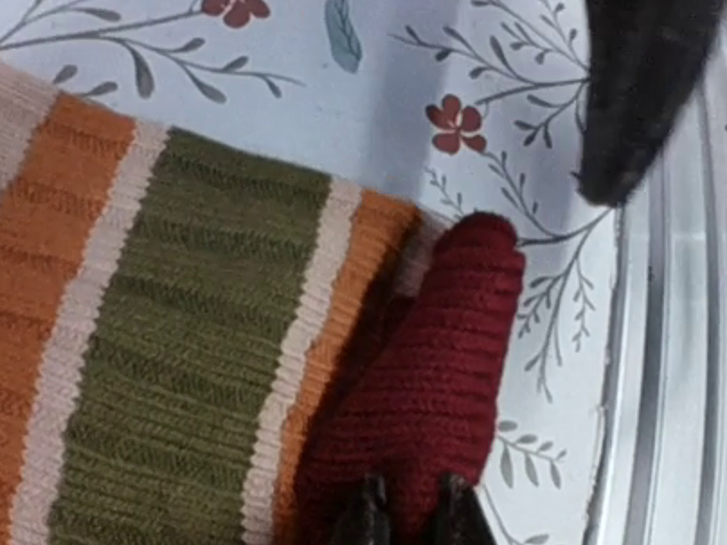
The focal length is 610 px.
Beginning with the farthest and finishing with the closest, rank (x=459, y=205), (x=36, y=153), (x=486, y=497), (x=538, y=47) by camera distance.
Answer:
(x=538, y=47) > (x=459, y=205) > (x=486, y=497) > (x=36, y=153)

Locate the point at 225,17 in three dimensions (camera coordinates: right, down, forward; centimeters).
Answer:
(-3.2, -5.8, 13.0)

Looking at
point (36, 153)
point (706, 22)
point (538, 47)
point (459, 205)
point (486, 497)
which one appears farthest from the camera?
point (538, 47)

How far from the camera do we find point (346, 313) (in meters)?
0.107

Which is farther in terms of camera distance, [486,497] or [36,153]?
[486,497]

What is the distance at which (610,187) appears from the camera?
0.295 ft

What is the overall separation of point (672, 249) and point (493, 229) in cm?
9.7

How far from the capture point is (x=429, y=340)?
0.098 meters

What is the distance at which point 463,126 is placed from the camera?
0.493 feet

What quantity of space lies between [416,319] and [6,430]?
0.066 meters

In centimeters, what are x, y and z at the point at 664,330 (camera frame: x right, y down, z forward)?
(8.5, 1.8, 16.1)

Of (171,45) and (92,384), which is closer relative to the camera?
(92,384)

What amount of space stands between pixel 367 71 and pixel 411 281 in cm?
5.7

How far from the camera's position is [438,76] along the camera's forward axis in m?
0.152

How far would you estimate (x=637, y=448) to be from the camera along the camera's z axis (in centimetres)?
14.3

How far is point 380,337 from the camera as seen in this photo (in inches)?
4.28

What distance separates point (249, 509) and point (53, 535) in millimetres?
30

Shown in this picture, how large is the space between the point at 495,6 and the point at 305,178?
0.337 ft

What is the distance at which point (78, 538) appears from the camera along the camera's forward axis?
7.7 cm

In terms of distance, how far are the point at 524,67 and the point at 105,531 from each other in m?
0.158

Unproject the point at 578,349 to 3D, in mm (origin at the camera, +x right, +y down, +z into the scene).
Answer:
(52, 20, 144)

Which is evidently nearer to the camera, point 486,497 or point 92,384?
point 92,384

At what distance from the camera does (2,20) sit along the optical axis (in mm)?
106
